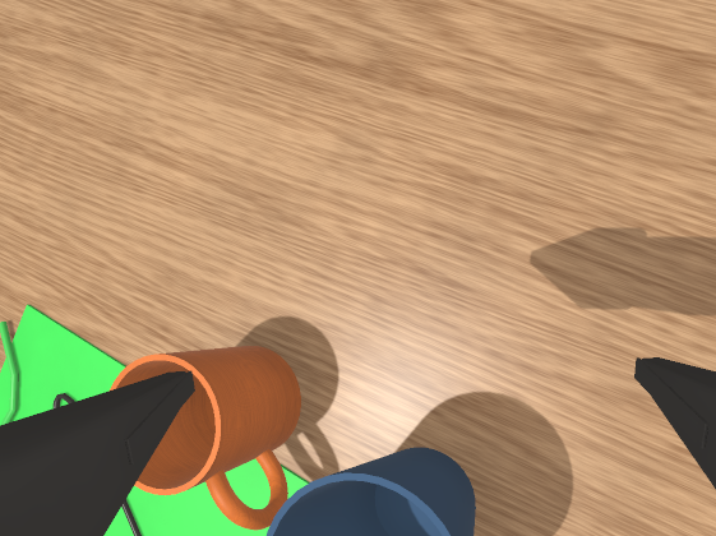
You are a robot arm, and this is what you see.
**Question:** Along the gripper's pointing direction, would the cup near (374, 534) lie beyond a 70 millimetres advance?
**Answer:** Yes

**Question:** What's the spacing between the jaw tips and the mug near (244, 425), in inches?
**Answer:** Approximately 6.9 inches

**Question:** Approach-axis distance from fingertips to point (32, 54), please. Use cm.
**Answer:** Approximately 32.5 centimetres

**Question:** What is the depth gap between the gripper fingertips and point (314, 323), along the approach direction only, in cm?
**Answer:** Approximately 20.2 centimetres

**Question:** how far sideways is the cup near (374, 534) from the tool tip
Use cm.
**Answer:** 2.0 centimetres left

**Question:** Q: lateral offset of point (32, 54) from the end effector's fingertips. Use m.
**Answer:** 0.280 metres left

